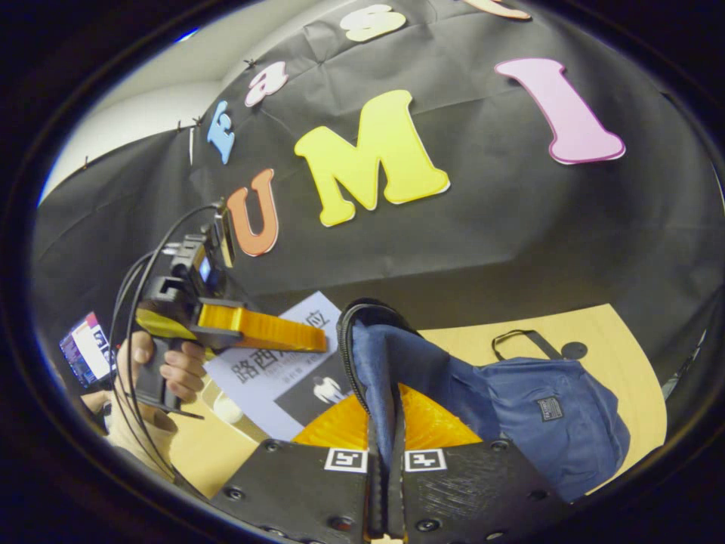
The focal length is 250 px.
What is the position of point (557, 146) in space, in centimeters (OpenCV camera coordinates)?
(37.3, -30.0, 31.7)

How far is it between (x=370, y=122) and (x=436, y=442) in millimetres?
634

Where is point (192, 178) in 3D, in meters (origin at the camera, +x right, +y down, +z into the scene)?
(-0.648, -0.417, 0.714)

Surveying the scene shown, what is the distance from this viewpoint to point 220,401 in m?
0.333

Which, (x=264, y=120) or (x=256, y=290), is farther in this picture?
(x=256, y=290)

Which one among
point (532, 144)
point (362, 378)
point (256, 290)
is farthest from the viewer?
point (256, 290)

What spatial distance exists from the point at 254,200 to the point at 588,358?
3.217ft

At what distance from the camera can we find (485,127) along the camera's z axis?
1.236ft

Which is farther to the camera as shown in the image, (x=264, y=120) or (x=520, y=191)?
(x=264, y=120)

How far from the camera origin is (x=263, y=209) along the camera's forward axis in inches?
28.32

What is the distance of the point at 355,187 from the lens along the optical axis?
1.861ft

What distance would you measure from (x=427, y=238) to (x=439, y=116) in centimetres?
31.7

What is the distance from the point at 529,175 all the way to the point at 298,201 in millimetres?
576

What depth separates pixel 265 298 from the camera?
2.811 feet

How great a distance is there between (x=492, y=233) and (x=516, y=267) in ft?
0.318

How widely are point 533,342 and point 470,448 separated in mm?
487

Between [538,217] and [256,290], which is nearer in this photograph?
[538,217]

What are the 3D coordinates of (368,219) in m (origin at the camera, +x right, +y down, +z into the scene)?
(0.014, -0.142, 0.579)

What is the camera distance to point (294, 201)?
66.8 cm

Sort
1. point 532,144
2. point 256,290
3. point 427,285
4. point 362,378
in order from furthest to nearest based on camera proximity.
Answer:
point 256,290, point 427,285, point 532,144, point 362,378

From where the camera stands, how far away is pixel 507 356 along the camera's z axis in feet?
1.346

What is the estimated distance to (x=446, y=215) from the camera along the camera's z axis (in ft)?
1.598

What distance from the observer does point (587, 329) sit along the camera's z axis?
353 millimetres
